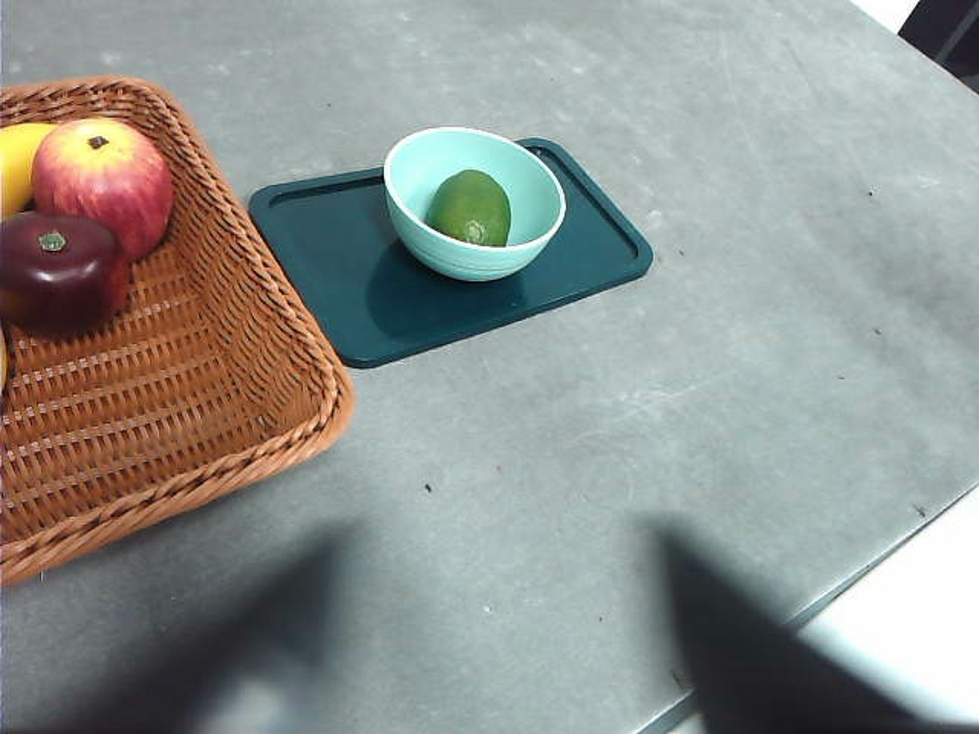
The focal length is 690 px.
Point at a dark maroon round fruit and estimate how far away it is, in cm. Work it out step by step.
Pixel: (58, 269)
Opposite edges: (63, 216), (63, 332)
Span in the image = 332 − 216 = 116 px
Actual span ≈ 5.7 cm
Depth = focal length × actual span / span in the image = 690 × 5.7 / 116 = 33.9 cm
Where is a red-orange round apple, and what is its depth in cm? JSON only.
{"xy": [104, 182], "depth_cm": 36.1}
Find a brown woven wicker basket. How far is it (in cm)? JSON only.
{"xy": [185, 399], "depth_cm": 36.6}
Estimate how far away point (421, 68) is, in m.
0.629
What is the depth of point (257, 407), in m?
0.373
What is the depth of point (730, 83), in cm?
74.9
